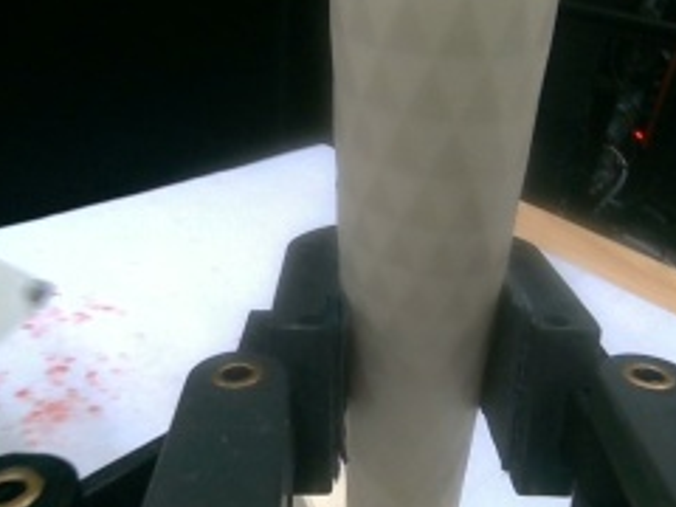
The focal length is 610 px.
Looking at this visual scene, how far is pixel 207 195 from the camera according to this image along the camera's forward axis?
0.482 metres

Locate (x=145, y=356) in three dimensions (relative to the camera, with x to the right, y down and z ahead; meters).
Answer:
(-0.099, 0.053, 0.318)

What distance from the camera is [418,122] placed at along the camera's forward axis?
0.066m

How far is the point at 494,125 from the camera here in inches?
2.63

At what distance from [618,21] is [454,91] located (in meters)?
1.132

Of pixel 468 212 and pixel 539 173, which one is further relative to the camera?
pixel 539 173

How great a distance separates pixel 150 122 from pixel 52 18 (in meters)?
0.246

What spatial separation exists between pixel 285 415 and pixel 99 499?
2.2cm

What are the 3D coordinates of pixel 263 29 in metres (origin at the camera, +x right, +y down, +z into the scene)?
(-0.151, -0.457, 1.259)

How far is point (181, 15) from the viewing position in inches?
44.08

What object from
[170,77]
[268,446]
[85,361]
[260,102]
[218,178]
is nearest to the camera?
[268,446]

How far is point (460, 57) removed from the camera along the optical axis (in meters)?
0.062

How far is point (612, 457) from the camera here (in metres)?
0.064

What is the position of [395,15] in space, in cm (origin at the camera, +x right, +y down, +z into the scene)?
(0.6, -2.4, 6.1)

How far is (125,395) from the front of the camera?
294mm

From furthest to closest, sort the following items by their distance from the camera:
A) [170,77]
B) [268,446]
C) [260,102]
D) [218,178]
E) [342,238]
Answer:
[260,102], [170,77], [218,178], [342,238], [268,446]

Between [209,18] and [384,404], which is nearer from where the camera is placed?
[384,404]

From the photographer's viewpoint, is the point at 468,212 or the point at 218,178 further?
the point at 218,178

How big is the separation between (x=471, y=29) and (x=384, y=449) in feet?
0.205

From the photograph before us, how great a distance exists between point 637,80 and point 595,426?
1913 millimetres

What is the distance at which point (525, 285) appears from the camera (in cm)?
8.4

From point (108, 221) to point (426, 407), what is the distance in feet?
1.292

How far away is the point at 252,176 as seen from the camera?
517mm
